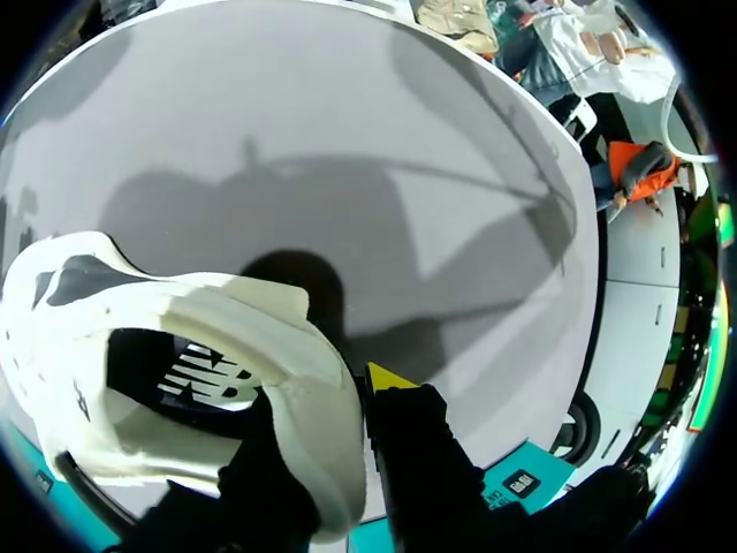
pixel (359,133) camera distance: 0.16 m
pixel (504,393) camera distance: 0.25 m
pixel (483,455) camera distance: 0.25 m
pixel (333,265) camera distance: 0.16 m
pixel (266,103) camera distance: 0.13 m
